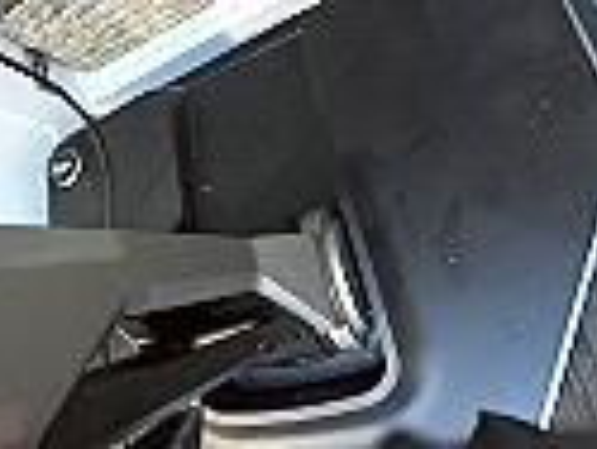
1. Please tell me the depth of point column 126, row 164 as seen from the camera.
53.5 centimeters
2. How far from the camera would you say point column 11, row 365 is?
10.2 centimeters
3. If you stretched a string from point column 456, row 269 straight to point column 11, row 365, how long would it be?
34.9 centimeters
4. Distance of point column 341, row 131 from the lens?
43.9 centimeters
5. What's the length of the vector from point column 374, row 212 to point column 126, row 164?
33.2 centimeters
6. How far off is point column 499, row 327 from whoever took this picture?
36.0 centimeters
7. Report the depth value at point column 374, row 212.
41.1 centimeters
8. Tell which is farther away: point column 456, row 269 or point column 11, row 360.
Point column 456, row 269
